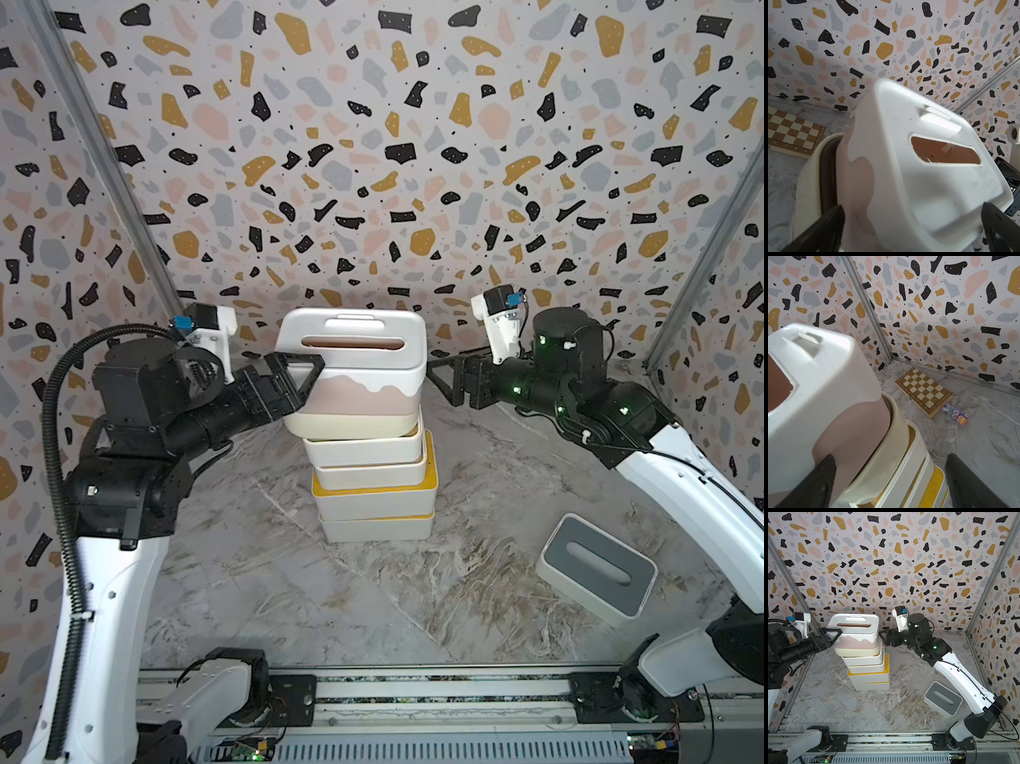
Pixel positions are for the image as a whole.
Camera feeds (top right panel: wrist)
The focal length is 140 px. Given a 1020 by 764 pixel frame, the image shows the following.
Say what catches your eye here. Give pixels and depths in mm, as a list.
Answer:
- wooden chessboard [769,126]: 478 mm

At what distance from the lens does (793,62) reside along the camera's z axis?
0.513 m

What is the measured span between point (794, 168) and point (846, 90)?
0.324 metres

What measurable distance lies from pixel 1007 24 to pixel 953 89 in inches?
13.32

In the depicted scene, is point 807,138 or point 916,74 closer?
point 807,138

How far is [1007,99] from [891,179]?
90.1 centimetres

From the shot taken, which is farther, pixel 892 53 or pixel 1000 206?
pixel 892 53

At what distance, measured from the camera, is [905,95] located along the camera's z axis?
0.151 m

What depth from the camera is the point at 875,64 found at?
1.878 feet

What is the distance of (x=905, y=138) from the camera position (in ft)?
0.400

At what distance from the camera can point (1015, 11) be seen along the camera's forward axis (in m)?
0.505

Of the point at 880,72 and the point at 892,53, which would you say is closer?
the point at 892,53

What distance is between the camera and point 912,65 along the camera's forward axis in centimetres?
60.9

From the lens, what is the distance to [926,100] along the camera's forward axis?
163 mm

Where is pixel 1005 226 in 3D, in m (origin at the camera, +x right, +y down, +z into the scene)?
(0.056, 0.047, 0.062)

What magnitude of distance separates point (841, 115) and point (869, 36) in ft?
1.116

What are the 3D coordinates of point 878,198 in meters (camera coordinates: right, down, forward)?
(-0.010, 0.044, 0.092)

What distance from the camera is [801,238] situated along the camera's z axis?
7.2 cm
